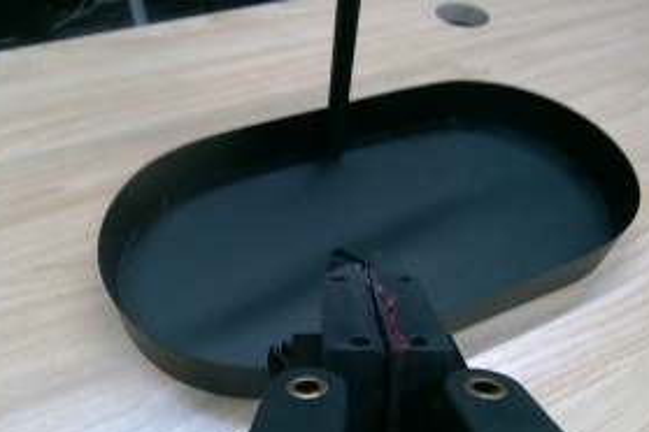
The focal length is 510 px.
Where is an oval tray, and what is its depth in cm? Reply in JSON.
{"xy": [475, 193], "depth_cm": 30.7}
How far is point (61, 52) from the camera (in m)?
0.39
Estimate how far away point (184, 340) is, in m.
0.23
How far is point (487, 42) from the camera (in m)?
0.43
